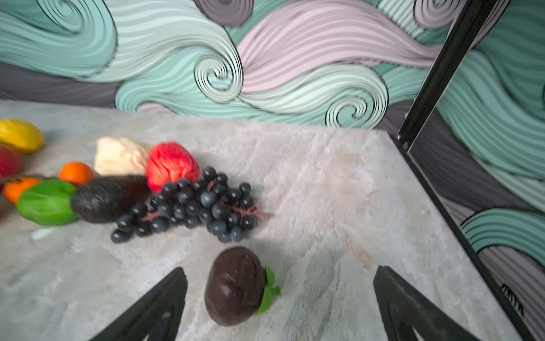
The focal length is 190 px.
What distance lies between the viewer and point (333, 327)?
7.58 inches

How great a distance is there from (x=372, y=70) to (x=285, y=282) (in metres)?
0.429

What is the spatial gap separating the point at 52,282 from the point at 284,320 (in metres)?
0.252

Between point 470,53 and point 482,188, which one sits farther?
point 470,53

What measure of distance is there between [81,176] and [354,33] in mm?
519

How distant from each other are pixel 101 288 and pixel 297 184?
0.272 m

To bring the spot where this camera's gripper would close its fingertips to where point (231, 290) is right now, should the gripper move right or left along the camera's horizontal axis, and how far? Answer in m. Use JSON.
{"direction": "left", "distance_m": 0.040}

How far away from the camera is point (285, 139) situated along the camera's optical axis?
16.65 inches

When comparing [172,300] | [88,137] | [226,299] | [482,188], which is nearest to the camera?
[172,300]

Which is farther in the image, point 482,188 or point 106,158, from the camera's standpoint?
point 482,188

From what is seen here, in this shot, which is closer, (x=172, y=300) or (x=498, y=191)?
(x=172, y=300)

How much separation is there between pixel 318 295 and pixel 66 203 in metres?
0.322

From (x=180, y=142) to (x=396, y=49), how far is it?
18.93 inches

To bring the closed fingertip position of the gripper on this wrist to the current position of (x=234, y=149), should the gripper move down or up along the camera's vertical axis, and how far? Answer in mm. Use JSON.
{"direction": "up", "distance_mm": 86}

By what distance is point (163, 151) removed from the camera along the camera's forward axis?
0.270 metres

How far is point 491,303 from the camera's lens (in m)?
0.216

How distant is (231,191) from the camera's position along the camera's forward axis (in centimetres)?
25.5

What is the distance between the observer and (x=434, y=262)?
245 mm

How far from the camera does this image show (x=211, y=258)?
23.4 centimetres

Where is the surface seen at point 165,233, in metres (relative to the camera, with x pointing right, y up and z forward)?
(-0.153, -0.082, 0.254)

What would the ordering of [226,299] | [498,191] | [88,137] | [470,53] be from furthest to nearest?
[88,137] > [470,53] > [498,191] > [226,299]

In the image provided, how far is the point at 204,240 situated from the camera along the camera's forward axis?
250 millimetres

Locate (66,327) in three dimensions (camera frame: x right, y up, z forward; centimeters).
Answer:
(-20.2, -14.1, 18.1)

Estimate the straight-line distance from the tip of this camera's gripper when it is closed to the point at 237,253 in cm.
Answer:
10.2

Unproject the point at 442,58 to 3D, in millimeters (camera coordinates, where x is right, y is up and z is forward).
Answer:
(328, 206, 387)

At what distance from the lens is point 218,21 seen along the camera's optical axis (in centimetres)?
38.5

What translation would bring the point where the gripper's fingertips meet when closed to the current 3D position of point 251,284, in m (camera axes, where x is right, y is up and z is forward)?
(-0.024, -0.046, 0.074)
